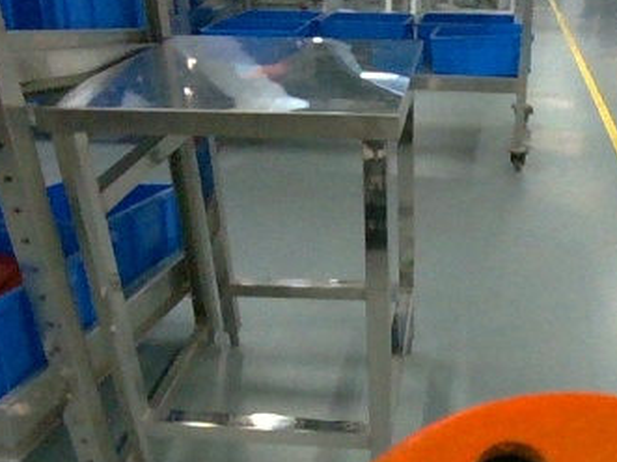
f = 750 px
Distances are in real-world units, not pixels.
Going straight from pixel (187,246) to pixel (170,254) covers 0.13 meters.
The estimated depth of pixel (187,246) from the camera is 1.97 meters.
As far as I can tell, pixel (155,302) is 1.83 meters from the camera.
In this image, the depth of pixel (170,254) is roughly 2.09 meters.
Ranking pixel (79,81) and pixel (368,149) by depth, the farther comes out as pixel (79,81).
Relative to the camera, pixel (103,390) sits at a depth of 1.90 meters.
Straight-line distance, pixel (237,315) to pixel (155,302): 0.30 meters.
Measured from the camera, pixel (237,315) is 2.07 meters away.
